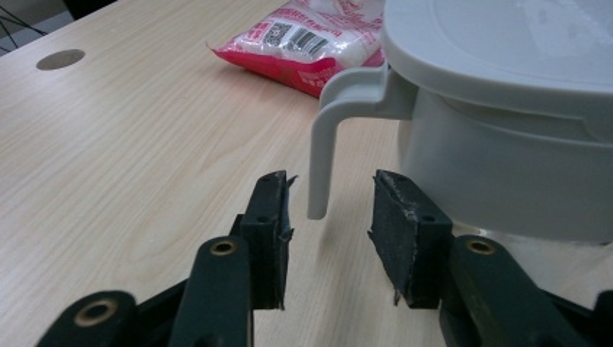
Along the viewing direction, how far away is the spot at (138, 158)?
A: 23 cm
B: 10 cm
A
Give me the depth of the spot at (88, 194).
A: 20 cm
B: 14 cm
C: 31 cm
A
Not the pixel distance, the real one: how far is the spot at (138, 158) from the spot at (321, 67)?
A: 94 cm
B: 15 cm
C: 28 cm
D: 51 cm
B
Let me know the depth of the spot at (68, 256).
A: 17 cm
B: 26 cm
A
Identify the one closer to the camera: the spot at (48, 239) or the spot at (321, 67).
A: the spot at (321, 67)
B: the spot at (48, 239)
B
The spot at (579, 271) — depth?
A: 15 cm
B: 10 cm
A
